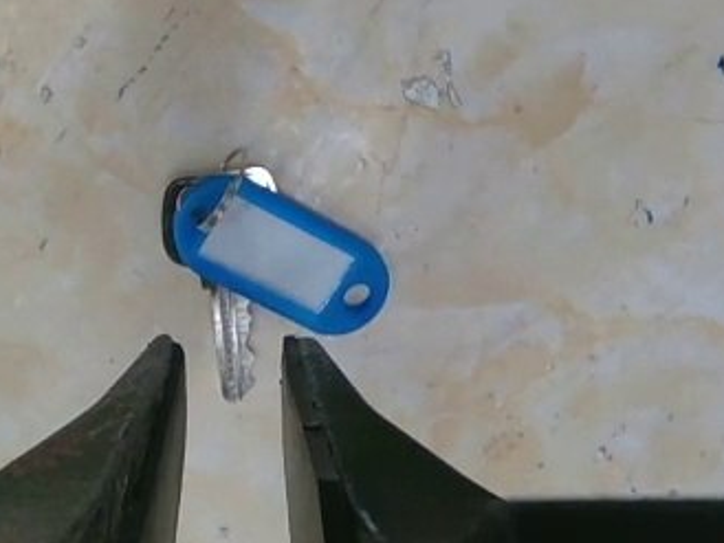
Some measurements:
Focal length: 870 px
How far must you still advance to be level with the loose blue-tagged key at (278, 251)?
1.3 inches.
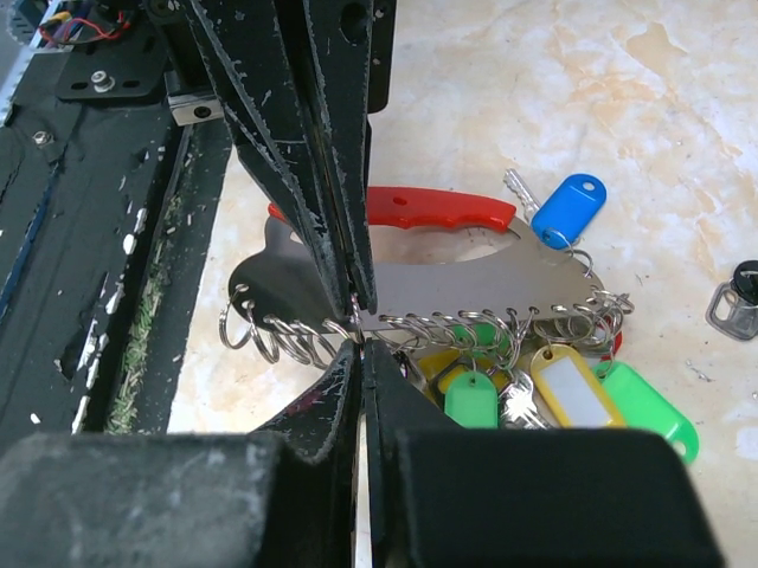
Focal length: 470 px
How far must you still advance to be level with the flat grey metal plate at (474, 283)?
1.3 inches.
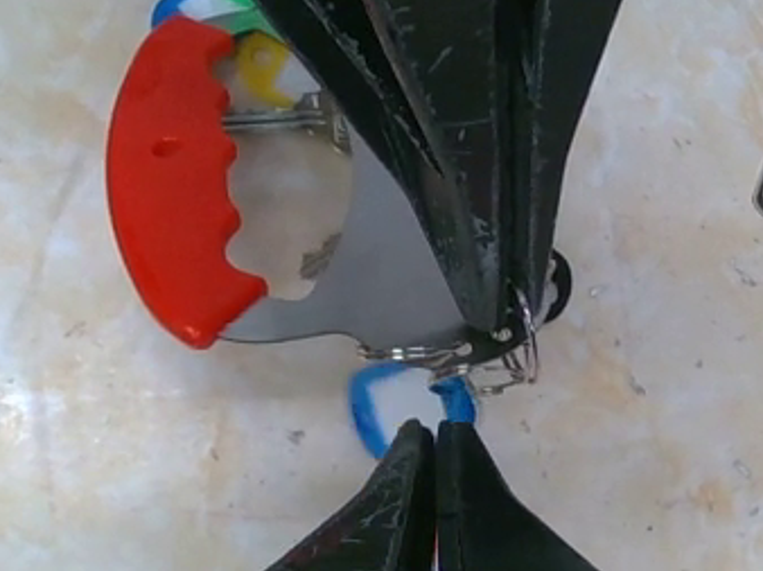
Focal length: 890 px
How far must you still advance to be level with the red grip at (177, 179)?
2.8 inches.
